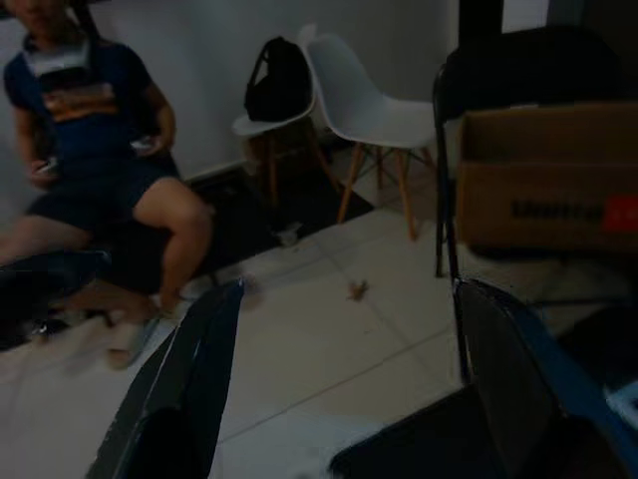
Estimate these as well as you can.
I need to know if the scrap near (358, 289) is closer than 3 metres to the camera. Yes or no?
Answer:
Yes.
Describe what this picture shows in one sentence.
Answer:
A dim, blurry view past two dark gripper fingers shows a tiled floor with a seated person on the left, white chairs with wooden legs at the back, and a cardboard box on a black chair at the right.
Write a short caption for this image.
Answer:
Dim room seen past gripper fingers
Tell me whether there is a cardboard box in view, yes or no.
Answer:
Yes, there is.
